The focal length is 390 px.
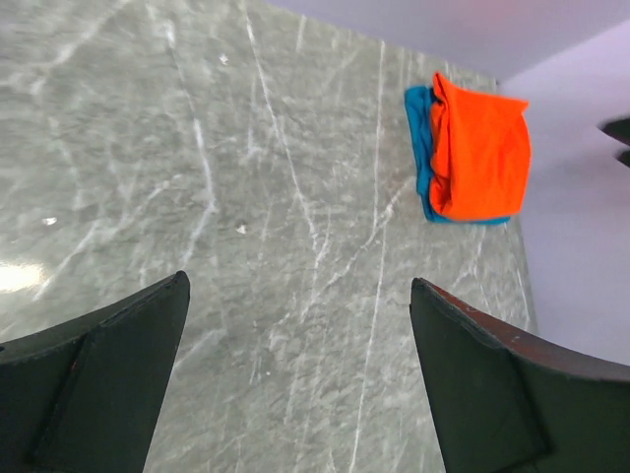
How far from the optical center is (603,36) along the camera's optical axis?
0.664 meters

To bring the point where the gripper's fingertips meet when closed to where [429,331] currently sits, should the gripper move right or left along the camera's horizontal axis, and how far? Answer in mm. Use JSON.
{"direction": "right", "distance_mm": 43}

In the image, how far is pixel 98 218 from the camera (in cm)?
34.7

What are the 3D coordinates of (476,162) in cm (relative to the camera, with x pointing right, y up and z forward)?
(24.6, 11.6, 57.8)

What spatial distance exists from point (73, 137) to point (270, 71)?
0.782ft

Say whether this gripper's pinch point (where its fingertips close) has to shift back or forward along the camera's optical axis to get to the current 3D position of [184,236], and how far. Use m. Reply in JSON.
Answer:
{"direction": "forward", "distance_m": 0.239}

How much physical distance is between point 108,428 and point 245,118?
0.400 metres

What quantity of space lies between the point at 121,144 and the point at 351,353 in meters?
0.351

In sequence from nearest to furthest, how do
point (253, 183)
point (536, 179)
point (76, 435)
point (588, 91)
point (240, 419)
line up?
point (76, 435), point (240, 419), point (253, 183), point (588, 91), point (536, 179)

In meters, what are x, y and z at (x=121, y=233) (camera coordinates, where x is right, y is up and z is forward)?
(-0.178, 0.006, 0.356)

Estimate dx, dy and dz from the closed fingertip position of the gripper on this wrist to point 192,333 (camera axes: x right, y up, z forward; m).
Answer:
(-0.114, -0.076, 0.231)

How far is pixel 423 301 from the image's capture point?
13.0 cm

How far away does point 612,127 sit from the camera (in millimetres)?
492

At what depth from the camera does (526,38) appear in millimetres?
662

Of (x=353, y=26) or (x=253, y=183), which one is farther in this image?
(x=353, y=26)

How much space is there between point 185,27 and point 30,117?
0.618 feet

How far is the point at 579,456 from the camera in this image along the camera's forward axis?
0.192 feet

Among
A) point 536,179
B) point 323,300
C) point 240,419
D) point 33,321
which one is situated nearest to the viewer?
point 33,321

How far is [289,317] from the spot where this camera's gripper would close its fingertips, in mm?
304

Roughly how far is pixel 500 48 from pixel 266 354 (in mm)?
661

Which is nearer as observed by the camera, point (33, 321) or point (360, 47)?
point (33, 321)

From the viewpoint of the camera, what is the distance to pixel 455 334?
0.101 m

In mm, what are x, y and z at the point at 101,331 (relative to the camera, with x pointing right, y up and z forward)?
(-50, -22, 90)

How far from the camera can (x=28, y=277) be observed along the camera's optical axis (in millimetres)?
313

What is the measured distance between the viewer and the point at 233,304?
40.8 cm

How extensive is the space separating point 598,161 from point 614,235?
13.3 centimetres

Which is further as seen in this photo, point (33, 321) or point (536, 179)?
point (536, 179)
